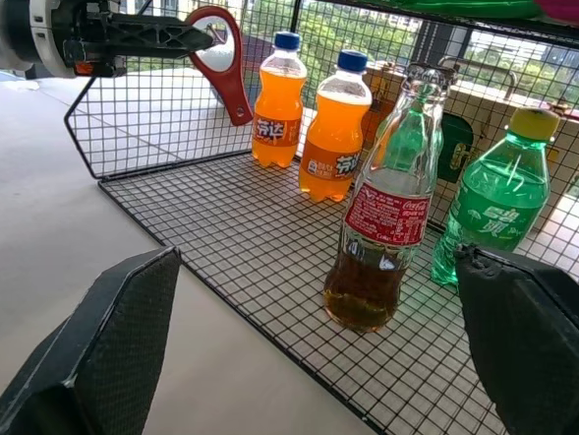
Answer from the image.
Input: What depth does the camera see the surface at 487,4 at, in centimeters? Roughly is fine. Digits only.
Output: 18
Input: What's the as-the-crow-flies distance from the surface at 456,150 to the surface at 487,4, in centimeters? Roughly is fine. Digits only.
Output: 30
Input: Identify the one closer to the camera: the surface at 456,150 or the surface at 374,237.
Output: surface at 374,237
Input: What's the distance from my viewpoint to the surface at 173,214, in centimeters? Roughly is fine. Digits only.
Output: 36
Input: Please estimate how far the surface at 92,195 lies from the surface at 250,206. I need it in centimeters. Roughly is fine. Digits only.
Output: 15
